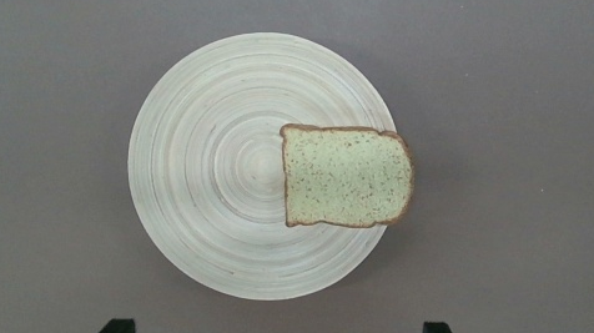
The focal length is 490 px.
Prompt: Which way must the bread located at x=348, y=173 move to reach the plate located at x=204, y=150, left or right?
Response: left

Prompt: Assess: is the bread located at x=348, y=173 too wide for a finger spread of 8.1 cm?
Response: Yes

